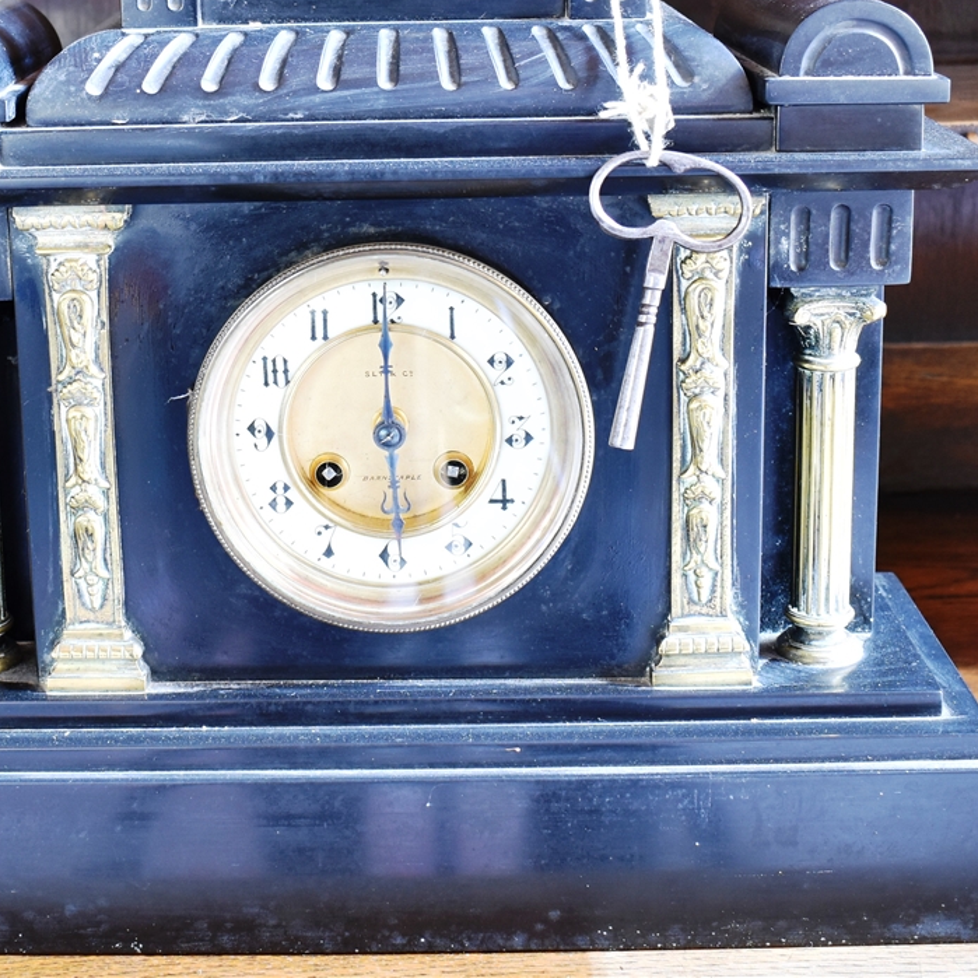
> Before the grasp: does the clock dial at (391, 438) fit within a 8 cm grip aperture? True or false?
False.
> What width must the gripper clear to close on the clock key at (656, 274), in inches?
1.7 in.
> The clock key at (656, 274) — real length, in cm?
9.2 cm.
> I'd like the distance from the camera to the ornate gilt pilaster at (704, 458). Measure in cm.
87.1 cm.
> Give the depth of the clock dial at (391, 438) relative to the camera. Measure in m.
0.877 m.
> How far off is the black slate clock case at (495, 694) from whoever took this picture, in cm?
88.3 cm.
